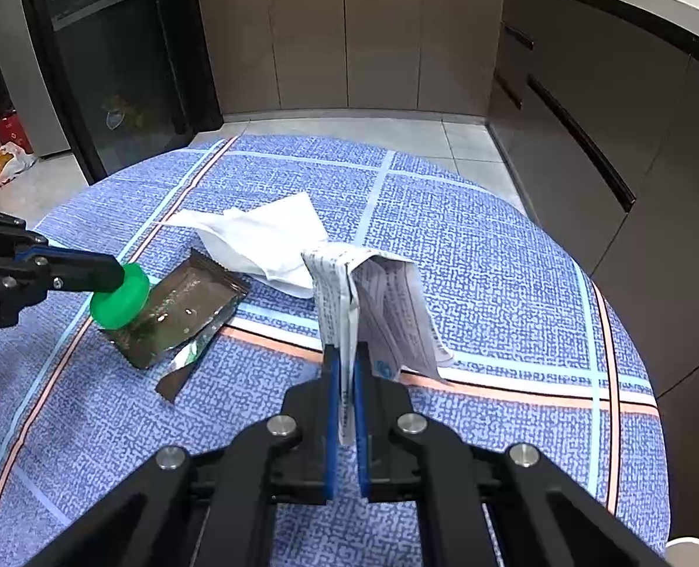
Input: depth of the lid at (x=121, y=304) relative to the folded printed paper slip at (x=387, y=307), how much more
Output: 26 mm
Input: Give the depth of the wrapper at (x=182, y=307) relative to the camera.
Output: 197 mm
Input: what is distance of pixel (x=538, y=131) to the camera
Output: 930 mm
Input: Does pixel (x=182, y=166) sit beyond the 400 mm mark from the camera? Write 1 for yes and 0 for no.
Output: 0
Input: quick check: pixel (x=181, y=464) or pixel (x=113, y=159) closer to cam?
Output: pixel (x=181, y=464)
